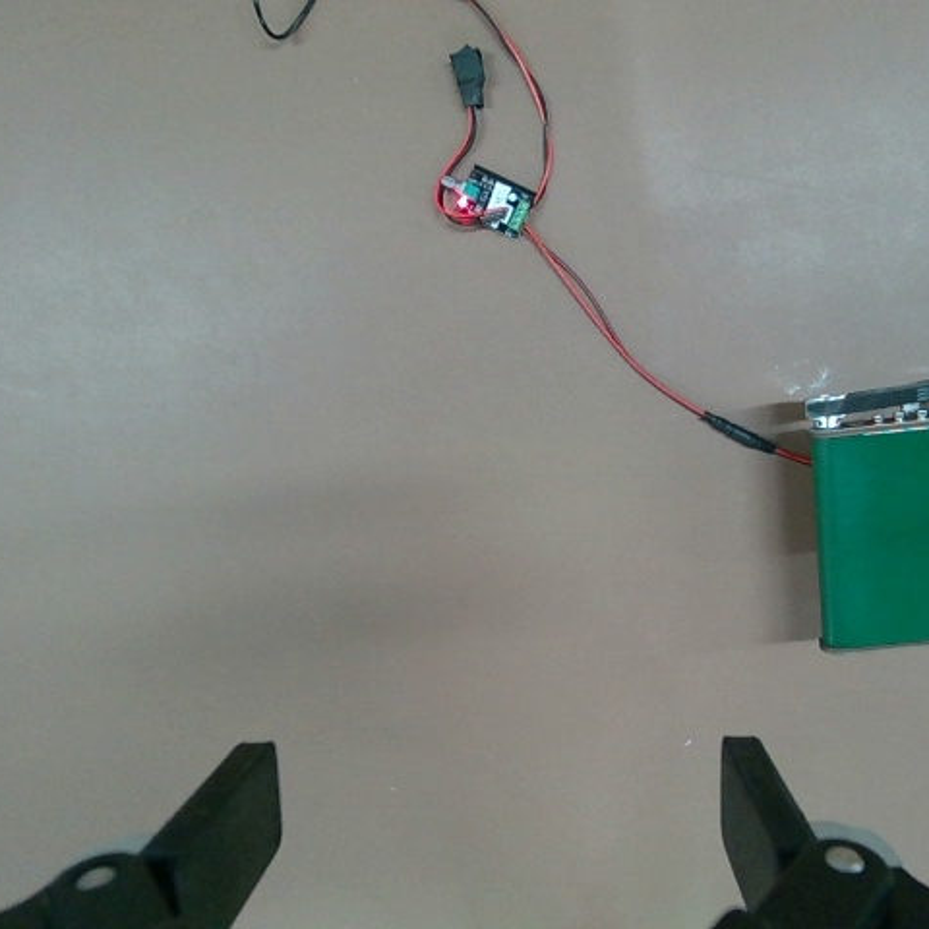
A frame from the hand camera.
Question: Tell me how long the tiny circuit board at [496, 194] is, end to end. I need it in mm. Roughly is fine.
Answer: 51 mm

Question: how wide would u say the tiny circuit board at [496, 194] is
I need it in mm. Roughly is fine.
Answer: 35 mm

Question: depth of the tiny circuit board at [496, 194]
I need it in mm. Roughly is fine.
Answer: 531 mm

